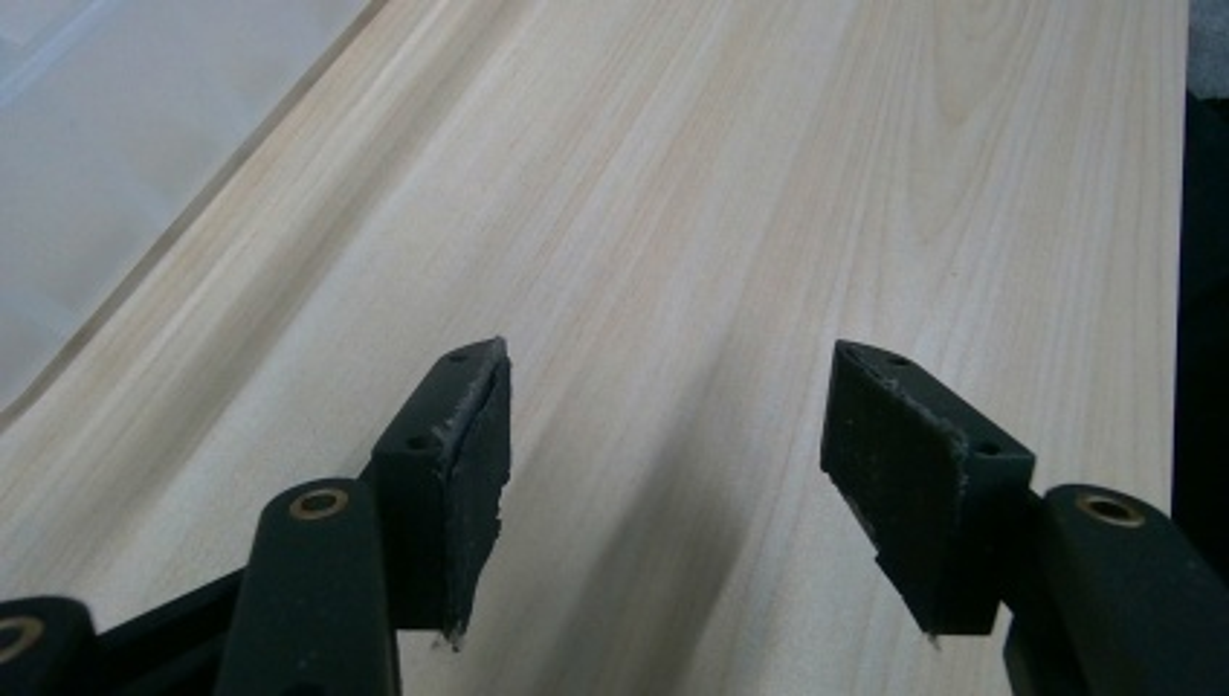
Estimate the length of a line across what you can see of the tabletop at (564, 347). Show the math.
Actual size: about 24.5 cm
Edges: (88, 347), (1172, 347)
Size in pixels = 1172 - 88 = 1084 px
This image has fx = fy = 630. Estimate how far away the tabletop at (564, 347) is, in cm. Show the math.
Distance = focal length * actual size / size in pixels = 630 * 24.5 / 1084 = 14.2 cm
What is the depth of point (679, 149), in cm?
16.0
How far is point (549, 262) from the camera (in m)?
0.142
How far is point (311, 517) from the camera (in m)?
0.062
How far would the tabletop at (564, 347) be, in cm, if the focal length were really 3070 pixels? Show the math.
Distance = focal length * actual size / size in pixels = 3070 * 24.5 / 1084 = 69.4 cm
